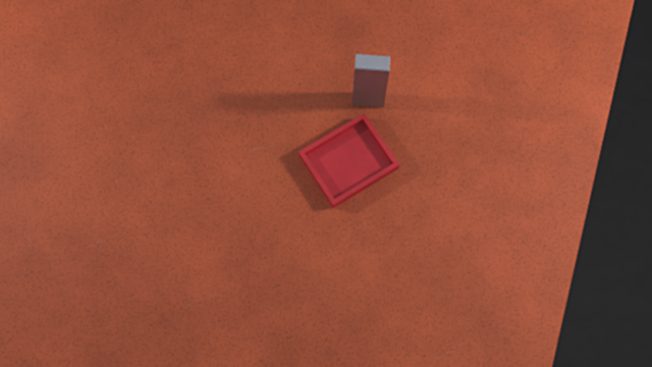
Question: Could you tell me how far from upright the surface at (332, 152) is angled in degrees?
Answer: 90 deg.

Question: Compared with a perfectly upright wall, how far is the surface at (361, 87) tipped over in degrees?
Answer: 0 deg.

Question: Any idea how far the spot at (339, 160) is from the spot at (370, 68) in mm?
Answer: 98 millimetres.

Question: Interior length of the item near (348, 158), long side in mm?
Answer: 63 millimetres.

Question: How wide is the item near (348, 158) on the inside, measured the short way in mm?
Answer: 52 millimetres.

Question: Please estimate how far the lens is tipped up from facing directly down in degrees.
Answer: 17 deg.

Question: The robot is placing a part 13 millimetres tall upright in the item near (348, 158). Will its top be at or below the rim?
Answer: Nope.

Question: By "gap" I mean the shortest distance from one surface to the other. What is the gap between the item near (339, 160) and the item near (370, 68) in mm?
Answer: 12 millimetres.

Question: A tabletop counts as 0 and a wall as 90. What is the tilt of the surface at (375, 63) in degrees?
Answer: 1 deg.

